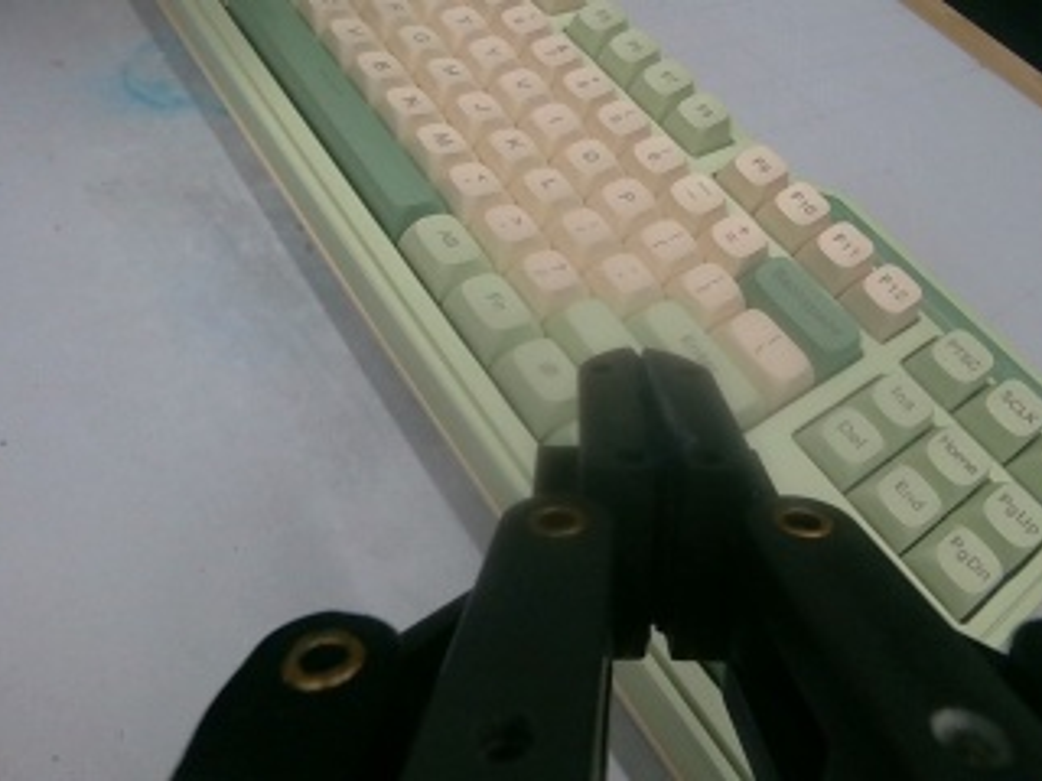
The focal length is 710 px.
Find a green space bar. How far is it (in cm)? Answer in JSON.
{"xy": [398, 193], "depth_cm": 19.2}
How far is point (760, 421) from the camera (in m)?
0.180
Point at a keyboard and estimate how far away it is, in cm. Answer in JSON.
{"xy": [555, 219], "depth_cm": 20.0}
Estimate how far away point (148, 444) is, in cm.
16.5
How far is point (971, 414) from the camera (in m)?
0.189
